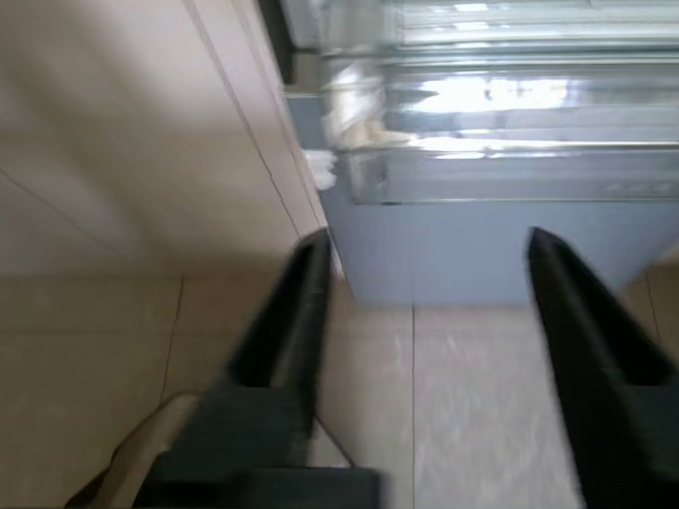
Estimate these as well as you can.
Q1. Find the distance between the surface at (360, 229) and the camera. Use cm. Number only.
A1. 82.6

Q2. Please report the distance between the lens and the surface at (615, 246). Use cm. Number only.
A2. 84.7

Q3. Measured from the camera, is the surface at (120, 261) farther than the surface at (152, 58)? Reply YES or NO.
A3. YES

Q4. Work out whether the surface at (81, 110) or the surface at (464, 360) is the more distant one.
A4. surface at (464, 360)

Q5. Tell me the distance between the camera and the surface at (42, 427). Use cm. Number only.
A5. 128.7

